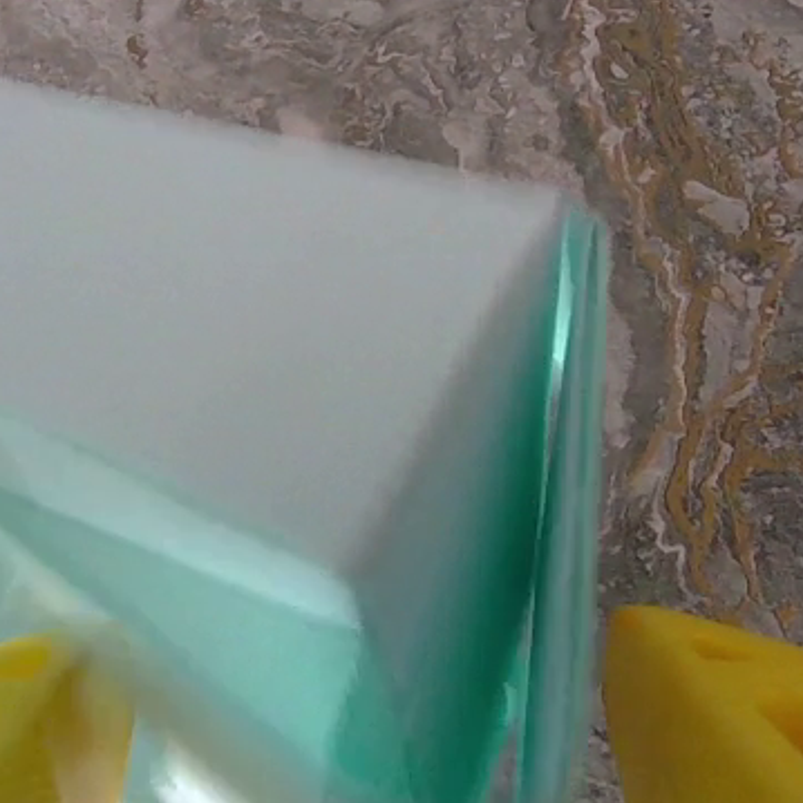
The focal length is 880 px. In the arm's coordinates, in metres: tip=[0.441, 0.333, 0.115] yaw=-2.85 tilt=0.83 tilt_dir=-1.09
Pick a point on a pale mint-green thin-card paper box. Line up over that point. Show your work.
Pale mint-green thin-card paper box: at (218, 401)
Spot straight below the gripper: (458, 656)
Gap right in the image ≈ -0.014 m
Gap up in the image ≈ 0.026 m
Image right, in the arm's axes = (cos(yaw), sin(yaw)) = (cos(-2.85), sin(-2.85)) = (-0.958, -0.287)
Image up, in the arm's axes = (-sin(yaw), cos(yaw)) = (0.287, -0.958)
Move = gap right * image right + gap up * image up = -0.014 * (-0.958, -0.287) + 0.026 * (0.287, -0.958) = (0.021, -0.021) m
Target = tip + move = (0.441, 0.333) + (0.021, -0.021) = (0.462, 0.312) m
Distance to move = sqrt(0.021^2 + (-0.021)^2) = 0.030 m
Already lined up (within 0.02 m)? 0.030 >= 0.02, so no
